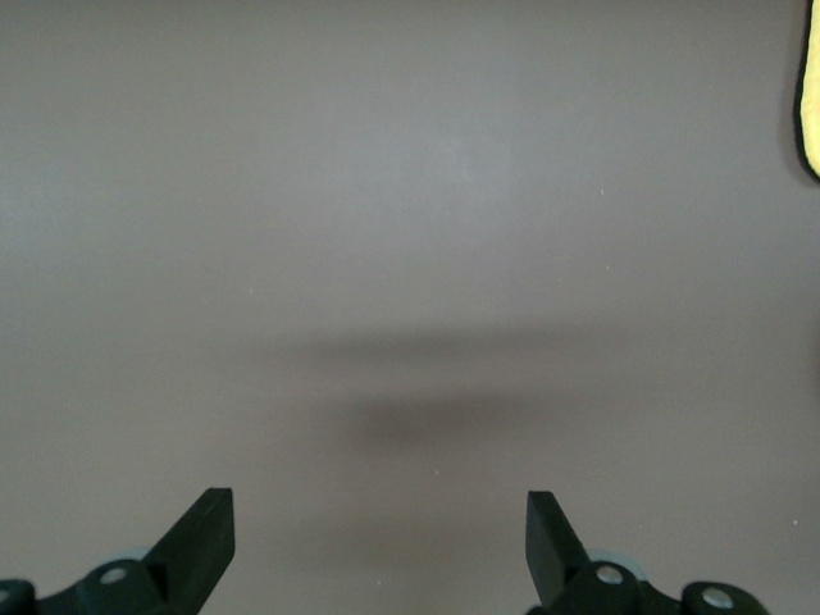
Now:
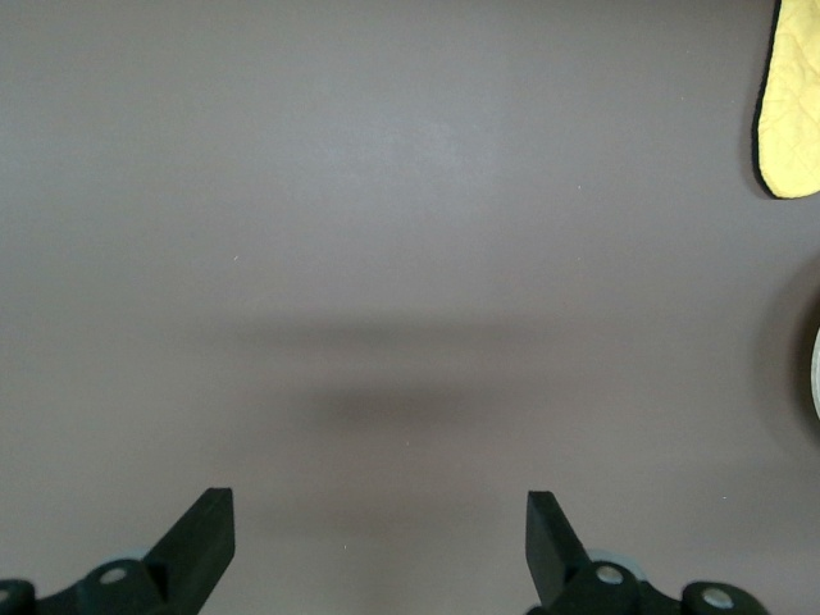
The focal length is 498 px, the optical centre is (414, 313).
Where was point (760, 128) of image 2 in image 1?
[803, 111]
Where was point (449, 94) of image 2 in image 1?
[455, 107]
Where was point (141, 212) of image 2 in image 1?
[156, 251]
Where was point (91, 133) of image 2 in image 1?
[106, 178]
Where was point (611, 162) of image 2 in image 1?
[635, 162]
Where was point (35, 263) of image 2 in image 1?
[60, 308]
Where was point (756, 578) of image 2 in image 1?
out of view
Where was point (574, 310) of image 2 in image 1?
[606, 323]
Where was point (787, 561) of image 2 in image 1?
out of view
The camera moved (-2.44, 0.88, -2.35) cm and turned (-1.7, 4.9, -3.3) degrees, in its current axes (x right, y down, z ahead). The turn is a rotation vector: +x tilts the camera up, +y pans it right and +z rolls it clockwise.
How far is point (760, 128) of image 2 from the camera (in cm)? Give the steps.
Same point in image 1: (803, 111)
Lens distortion: small
Without the rotation = (803, 111) rotated by (1.7, -4.9, 3.3) degrees = (753, 127)
Disparity in x = 753 − 760 = -7 px, too small to triangulate
Depth ≈ 50.4 cm
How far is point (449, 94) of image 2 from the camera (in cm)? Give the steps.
Same point in image 1: (455, 107)
Lens distortion: small
Without the rotation = (455, 107) rotated by (1.7, -4.9, 3.3) degrees = (425, 92)
Disparity in x = 425 − 449 = -24 px
Pixels from centre = 425 − 414 = 11 px
Depth = (focal length × move right − pixels from centre × move ahead) ÷ disparity = (498 × (-2.44) − 11 × (-2.35)) ÷ (-24) = (-1215.12 − (-25.85)) ÷ (-24) = -1189.27 ÷ (-24) = 49.6 cm
